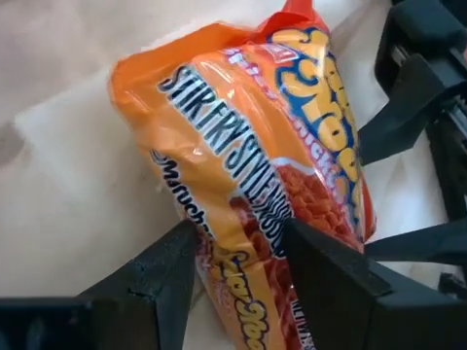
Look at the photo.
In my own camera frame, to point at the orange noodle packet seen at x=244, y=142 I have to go up.
